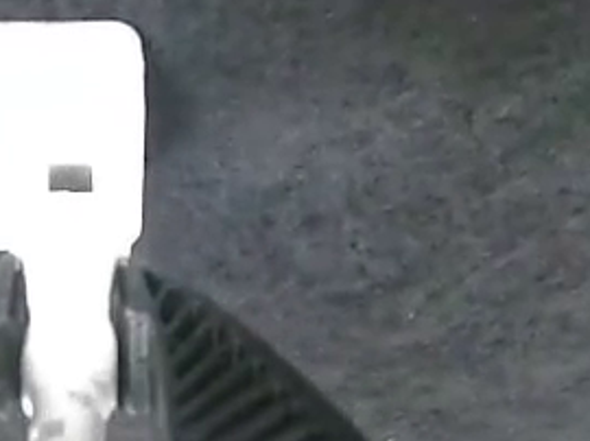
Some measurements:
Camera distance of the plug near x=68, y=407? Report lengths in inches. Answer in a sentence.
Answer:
The range from the camera to the plug near x=68, y=407 is 4.5in.
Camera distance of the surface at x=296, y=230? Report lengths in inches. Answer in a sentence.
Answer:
The range from the camera to the surface at x=296, y=230 is 6.8in.
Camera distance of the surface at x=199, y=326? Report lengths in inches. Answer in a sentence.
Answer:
The range from the camera to the surface at x=199, y=326 is 4.7in.
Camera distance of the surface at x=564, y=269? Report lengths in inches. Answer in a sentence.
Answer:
The range from the camera to the surface at x=564, y=269 is 7.3in.
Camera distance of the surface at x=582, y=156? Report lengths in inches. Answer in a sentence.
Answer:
The range from the camera to the surface at x=582, y=156 is 6.6in.
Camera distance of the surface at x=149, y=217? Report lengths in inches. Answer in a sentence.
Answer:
The range from the camera to the surface at x=149, y=217 is 6.5in.
